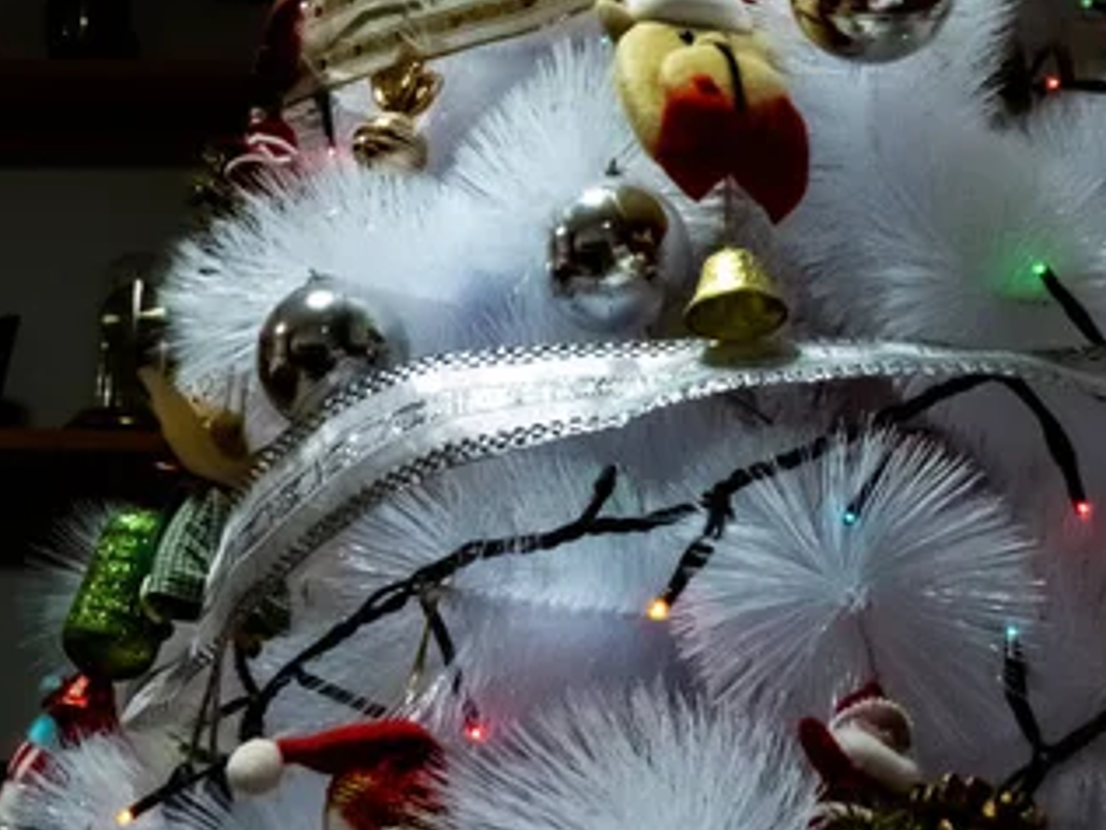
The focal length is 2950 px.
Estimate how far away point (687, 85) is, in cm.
102.1
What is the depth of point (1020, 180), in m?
1.031
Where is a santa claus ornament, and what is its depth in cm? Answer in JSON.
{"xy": [712, 120], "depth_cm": 101.5}
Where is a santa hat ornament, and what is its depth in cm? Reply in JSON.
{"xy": [351, 768], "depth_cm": 98.6}
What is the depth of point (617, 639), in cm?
103.1
